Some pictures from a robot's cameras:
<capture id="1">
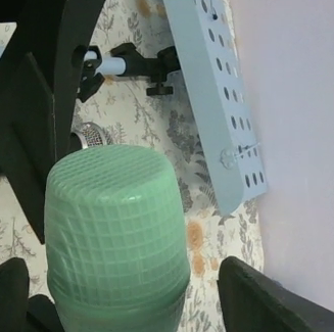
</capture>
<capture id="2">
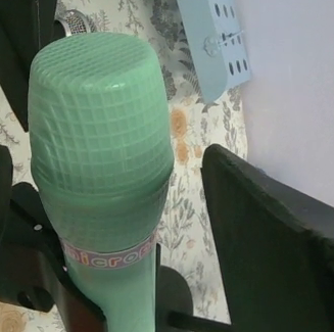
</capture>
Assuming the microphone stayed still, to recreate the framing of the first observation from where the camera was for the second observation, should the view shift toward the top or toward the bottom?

toward the top

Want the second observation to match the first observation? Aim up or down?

up

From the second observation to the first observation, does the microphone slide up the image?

no

